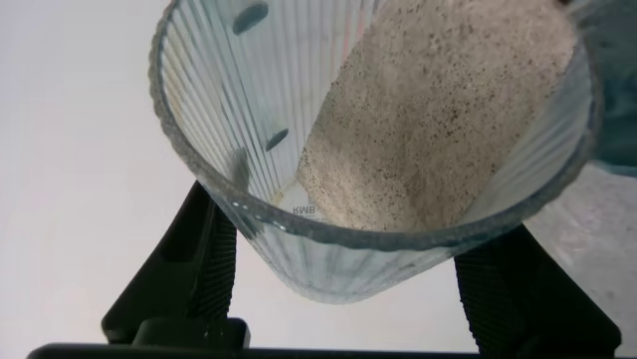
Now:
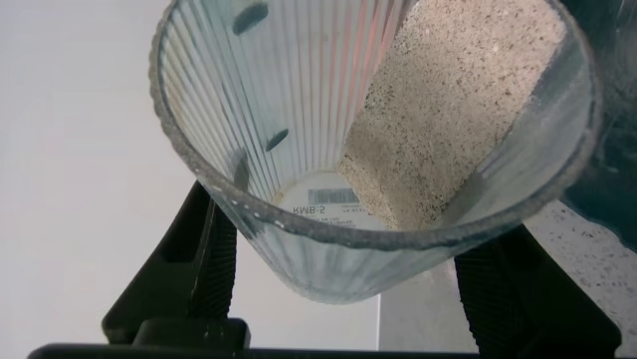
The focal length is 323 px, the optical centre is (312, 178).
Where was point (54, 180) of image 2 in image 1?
hidden
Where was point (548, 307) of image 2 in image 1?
on the gripper
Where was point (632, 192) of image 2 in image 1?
out of view
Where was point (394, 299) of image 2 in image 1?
hidden
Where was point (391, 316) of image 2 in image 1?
hidden
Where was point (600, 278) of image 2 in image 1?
out of view
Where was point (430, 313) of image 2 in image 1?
hidden
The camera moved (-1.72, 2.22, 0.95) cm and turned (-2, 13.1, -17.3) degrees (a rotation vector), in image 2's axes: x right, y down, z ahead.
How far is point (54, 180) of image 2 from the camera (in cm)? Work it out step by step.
Match in image 1: hidden, so can't triangulate
Depth ≈ 51.8 cm
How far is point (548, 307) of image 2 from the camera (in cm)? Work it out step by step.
Match in image 1: it moves with the camera, so can't triangulate
Depth ≈ 7.1 cm
